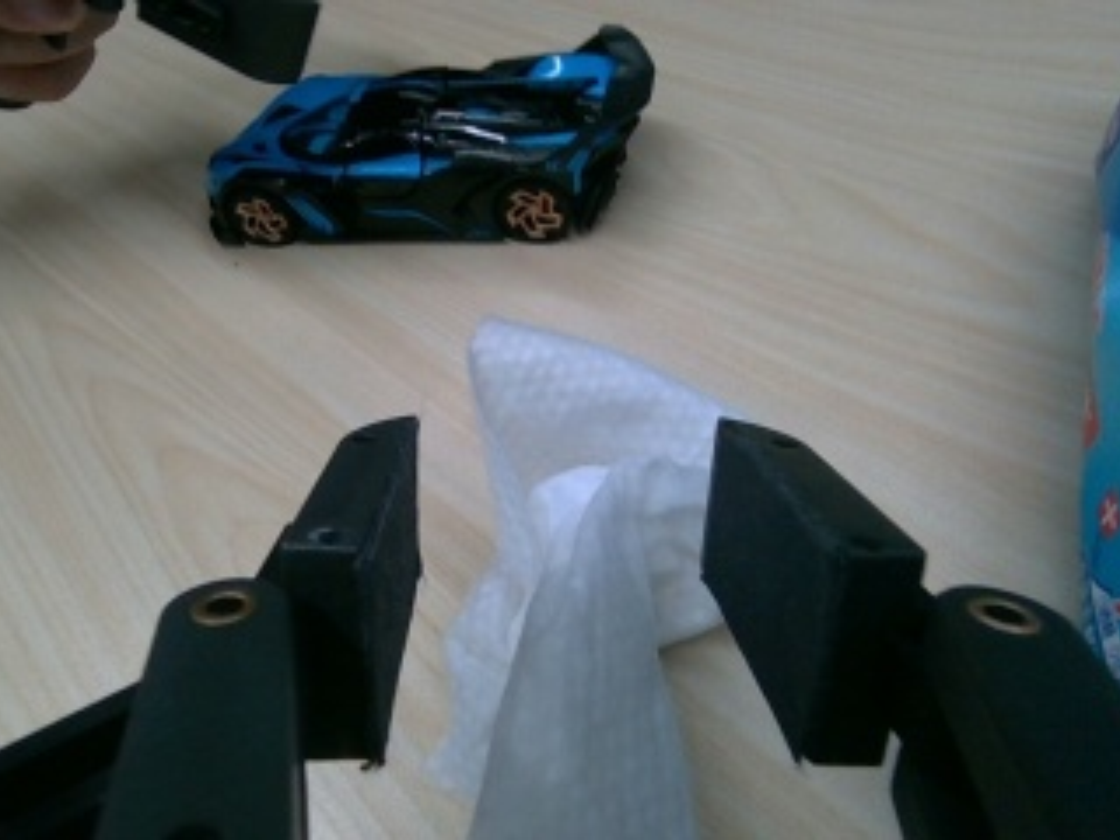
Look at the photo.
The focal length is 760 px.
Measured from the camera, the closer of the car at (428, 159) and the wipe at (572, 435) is the wipe.
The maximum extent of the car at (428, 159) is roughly 13.6 cm.
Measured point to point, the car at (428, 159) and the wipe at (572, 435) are 12.6 cm apart.
